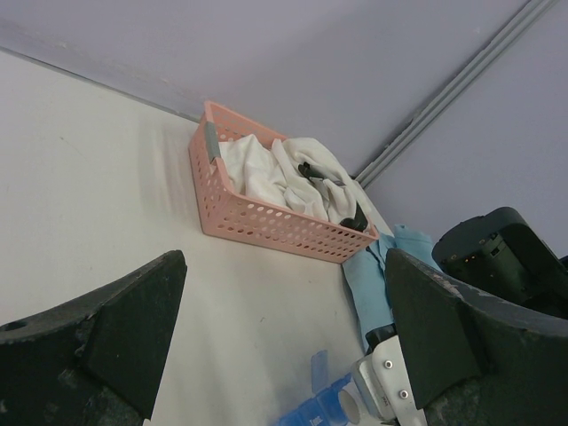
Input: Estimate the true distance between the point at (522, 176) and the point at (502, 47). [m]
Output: around 0.30 meters
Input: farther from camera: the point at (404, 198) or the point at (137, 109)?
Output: the point at (404, 198)
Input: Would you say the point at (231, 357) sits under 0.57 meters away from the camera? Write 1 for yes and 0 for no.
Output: 1
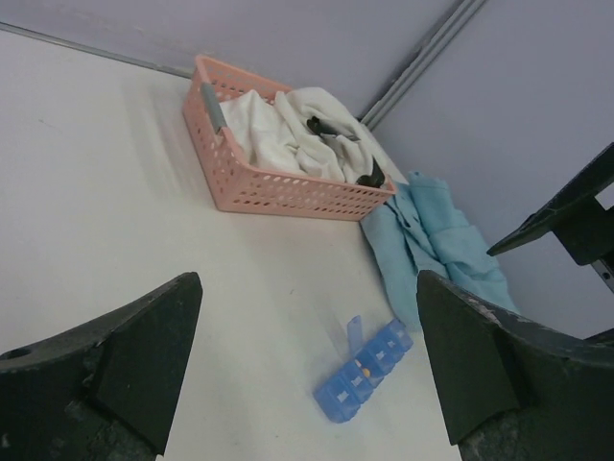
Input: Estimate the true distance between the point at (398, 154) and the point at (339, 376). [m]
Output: around 0.70 meters
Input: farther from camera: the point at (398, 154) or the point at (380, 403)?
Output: the point at (398, 154)
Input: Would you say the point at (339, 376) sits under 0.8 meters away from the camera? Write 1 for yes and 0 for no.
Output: 1
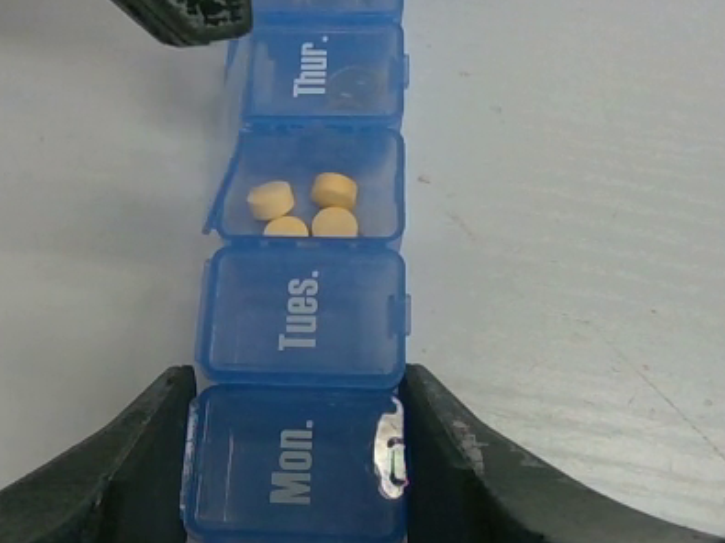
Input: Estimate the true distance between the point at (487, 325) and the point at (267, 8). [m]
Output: around 0.09 meters
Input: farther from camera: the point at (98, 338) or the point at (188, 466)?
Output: the point at (98, 338)
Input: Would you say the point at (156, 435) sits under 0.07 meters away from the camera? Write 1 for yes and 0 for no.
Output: 0
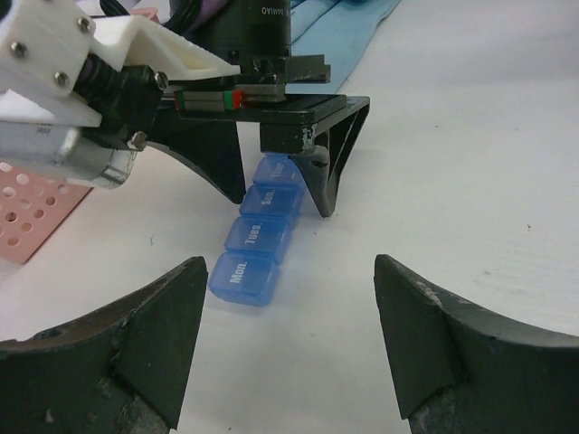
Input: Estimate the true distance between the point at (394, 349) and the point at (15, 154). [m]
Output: around 0.13 meters
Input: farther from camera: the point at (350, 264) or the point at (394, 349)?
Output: the point at (350, 264)
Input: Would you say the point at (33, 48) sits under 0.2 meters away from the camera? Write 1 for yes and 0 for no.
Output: 1
